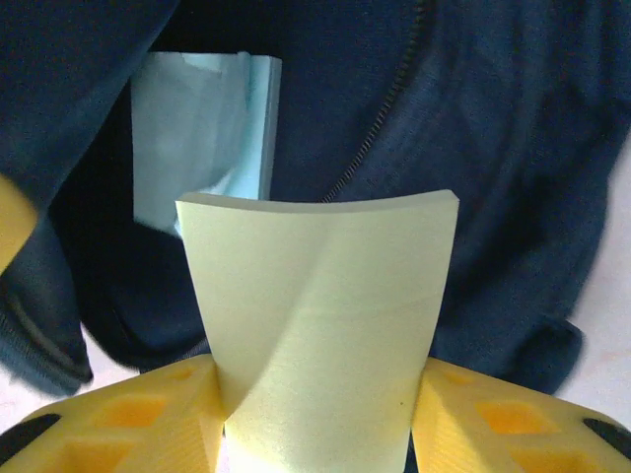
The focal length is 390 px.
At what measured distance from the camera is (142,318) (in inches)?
8.15

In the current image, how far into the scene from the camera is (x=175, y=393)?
0.071 metres

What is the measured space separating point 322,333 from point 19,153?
8.8 cm

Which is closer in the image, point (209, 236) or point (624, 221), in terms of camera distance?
point (209, 236)

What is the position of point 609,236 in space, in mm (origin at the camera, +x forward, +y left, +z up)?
(166, -128, 0)

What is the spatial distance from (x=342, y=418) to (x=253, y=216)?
46mm

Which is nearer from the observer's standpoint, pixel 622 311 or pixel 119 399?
pixel 119 399

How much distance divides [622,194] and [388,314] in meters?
0.151

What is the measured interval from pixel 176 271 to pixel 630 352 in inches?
8.27

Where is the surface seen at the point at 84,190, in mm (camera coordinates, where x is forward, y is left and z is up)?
(211, 126, 25)

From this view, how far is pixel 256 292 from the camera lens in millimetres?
72

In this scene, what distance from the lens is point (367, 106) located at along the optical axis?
0.484ft

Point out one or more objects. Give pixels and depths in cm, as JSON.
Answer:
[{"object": "light blue notebook", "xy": [197, 128], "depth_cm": 16.1}]

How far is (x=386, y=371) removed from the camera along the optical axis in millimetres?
78

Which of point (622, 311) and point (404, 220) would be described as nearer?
point (404, 220)

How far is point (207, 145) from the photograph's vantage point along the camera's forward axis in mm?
161

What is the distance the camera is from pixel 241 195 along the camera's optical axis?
15.9cm

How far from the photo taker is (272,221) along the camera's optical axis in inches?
2.58
